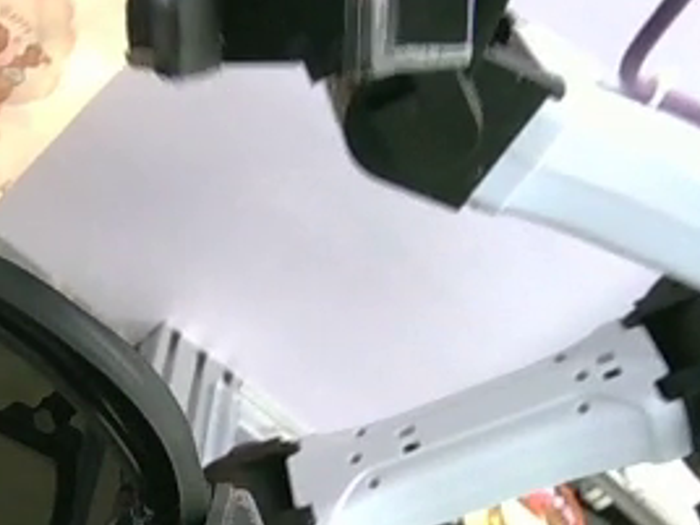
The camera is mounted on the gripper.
**Question:** Is the surface at x=508, y=497 or is the surface at x=228, y=442 the farther one from the camera? Answer in a sentence.
**Answer:** Of the surface at x=508, y=497 and the surface at x=228, y=442, the more distant from the viewpoint is the surface at x=228, y=442.

**Question:** what depth is the surface at x=103, y=265 at
Answer in a sentence.
**Answer:** As far as I can tell, the surface at x=103, y=265 is 32.4 in from the camera.

**Question:** What's the distance to the surface at x=568, y=278 from the camera position? Answer in a sentence.
**Answer:** From where the picture was taken, the surface at x=568, y=278 is about 33.7 in away.

**Question:** How far is the surface at x=508, y=497 from the surface at x=139, y=434? Answer in a sentence.
**Answer:** distance from the surface at x=508, y=497 to the surface at x=139, y=434 is roughly 17.0 in

**Question:** Which is farther away in this picture, the surface at x=139, y=434 or the surface at x=69, y=236? Answer in a sentence.
**Answer:** Looking at the surface at x=139, y=434 and the surface at x=69, y=236, the one further back is the surface at x=69, y=236.

**Question:** what depth is the surface at x=90, y=440 at
Answer in a sentence.
**Answer:** The distance between the lens and the surface at x=90, y=440 is 5.6 in.

**Question:** Any idea how far the surface at x=568, y=278 is from the surface at x=90, y=440? Answer in a sentence.
**Answer:** Taking depth into account, the surface at x=568, y=278 and the surface at x=90, y=440 are 29.3 in apart.

